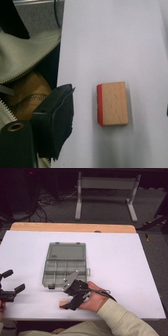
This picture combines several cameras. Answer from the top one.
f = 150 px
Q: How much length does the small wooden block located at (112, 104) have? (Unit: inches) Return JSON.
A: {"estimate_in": 1.4}
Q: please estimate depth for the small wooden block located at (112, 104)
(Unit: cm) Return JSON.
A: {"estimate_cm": 12.5}
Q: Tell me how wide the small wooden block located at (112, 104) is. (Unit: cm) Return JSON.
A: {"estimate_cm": 2.4}
